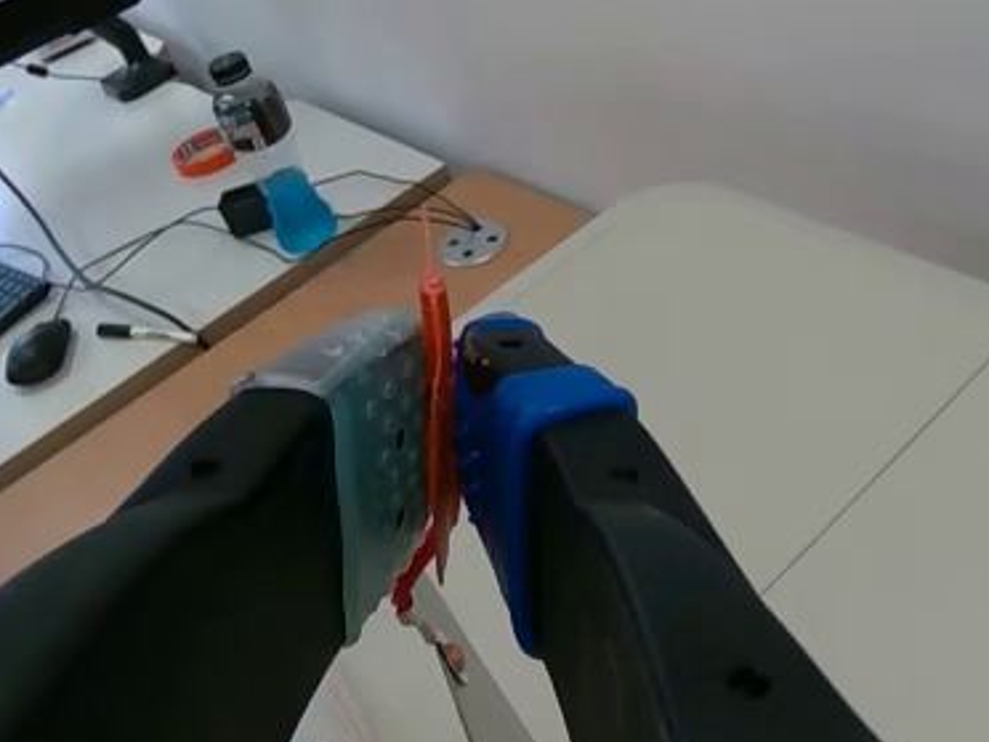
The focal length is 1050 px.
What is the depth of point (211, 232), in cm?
123.0
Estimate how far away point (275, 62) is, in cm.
148.6
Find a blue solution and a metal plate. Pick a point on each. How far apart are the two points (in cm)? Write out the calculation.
Blue solution: at (304, 222), depth: about 114.8 cm
Metal plate: at (469, 248), depth: about 109.7 cm
Offset in the image plane: about 18.8 cm
Depth offset = 114.8 - 109.7 = 5.1 cm
Total distance = sqrt(offset in the image plane^2 + depth offset^2) = sqrt(18.8^2 + 5.1^2) = 19.5 cm
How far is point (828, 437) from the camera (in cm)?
50.9
